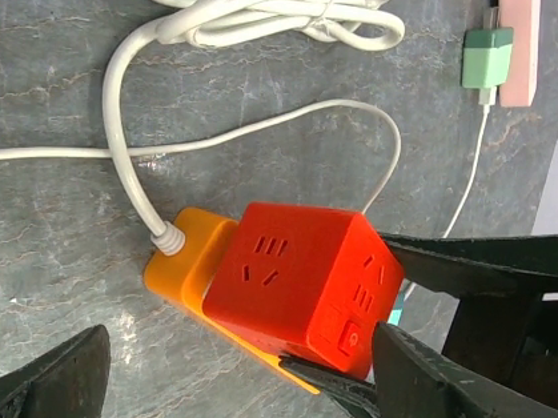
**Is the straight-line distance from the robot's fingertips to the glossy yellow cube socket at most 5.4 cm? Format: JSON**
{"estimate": false}

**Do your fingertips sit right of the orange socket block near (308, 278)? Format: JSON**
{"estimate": false}

